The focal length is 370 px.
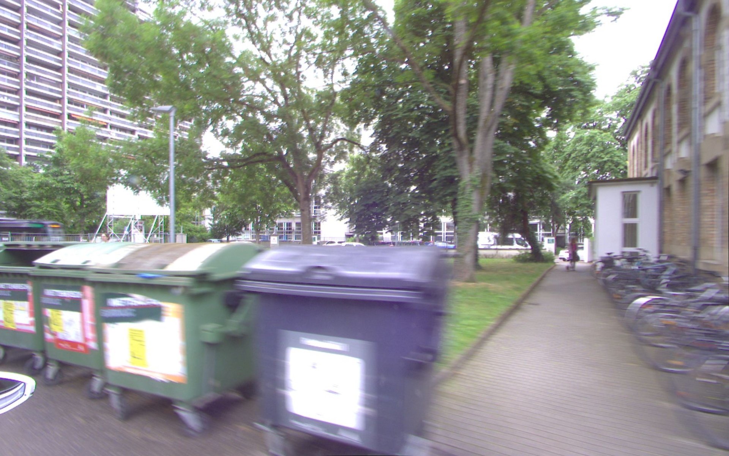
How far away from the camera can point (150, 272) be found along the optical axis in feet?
9.36

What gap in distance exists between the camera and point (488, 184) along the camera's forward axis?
11.3 m

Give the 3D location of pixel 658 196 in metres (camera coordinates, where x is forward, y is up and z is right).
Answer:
(14.05, 1.39, 11.05)

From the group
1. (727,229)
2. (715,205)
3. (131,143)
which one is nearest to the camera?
(727,229)

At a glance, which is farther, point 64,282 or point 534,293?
point 534,293

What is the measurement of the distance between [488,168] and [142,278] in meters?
10.4

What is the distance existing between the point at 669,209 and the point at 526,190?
7.17 meters

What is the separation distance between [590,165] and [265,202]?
30.9m

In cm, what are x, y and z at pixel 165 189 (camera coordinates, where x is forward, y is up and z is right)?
(1490, 174, -796)

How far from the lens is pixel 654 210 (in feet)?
46.2

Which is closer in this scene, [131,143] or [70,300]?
[70,300]

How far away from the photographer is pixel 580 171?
30.7m

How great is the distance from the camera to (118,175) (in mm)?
11946

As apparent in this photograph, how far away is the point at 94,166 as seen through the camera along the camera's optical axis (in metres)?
11.6

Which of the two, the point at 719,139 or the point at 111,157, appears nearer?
the point at 719,139

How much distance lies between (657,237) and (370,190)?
473 inches

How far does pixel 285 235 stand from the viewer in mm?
60175

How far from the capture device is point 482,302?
8.06m

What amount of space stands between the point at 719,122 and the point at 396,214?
11.4m

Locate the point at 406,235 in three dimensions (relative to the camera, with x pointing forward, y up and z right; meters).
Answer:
(17.15, -0.02, 1.90)

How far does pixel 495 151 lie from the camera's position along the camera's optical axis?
14062 millimetres

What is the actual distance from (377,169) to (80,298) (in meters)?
20.4

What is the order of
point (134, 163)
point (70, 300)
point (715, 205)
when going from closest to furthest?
1. point (70, 300)
2. point (715, 205)
3. point (134, 163)
